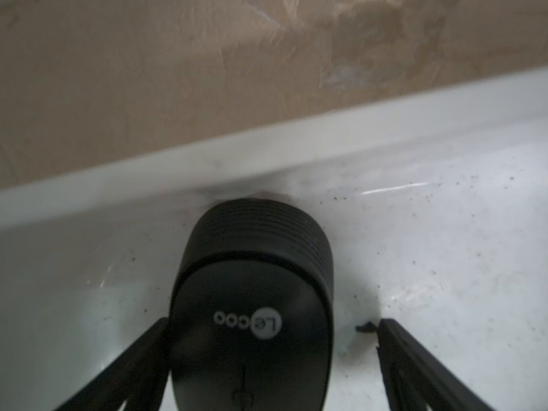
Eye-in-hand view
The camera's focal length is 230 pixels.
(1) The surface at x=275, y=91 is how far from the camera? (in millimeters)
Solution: 90 millimeters
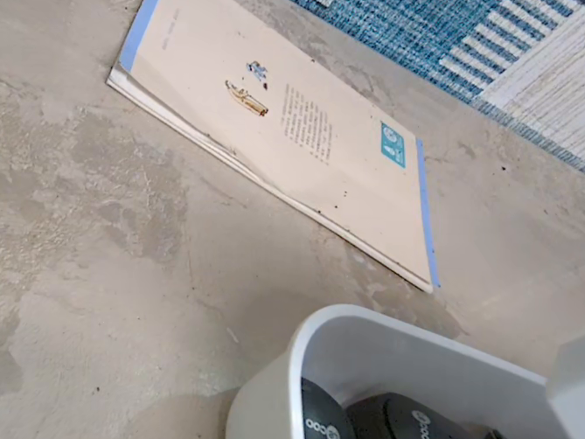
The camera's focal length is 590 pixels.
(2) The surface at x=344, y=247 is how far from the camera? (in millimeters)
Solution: 416 millimeters
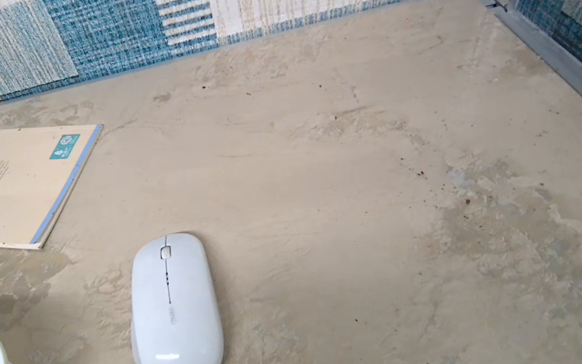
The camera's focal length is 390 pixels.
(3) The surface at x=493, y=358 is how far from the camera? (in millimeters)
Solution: 265 millimeters
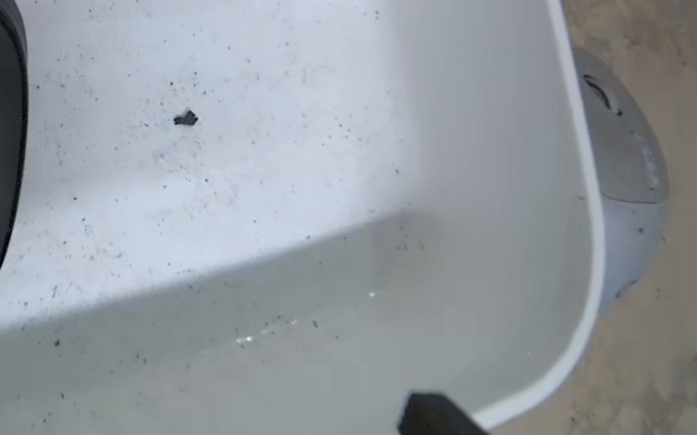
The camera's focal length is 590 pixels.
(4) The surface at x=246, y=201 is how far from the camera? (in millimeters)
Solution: 221 millimeters
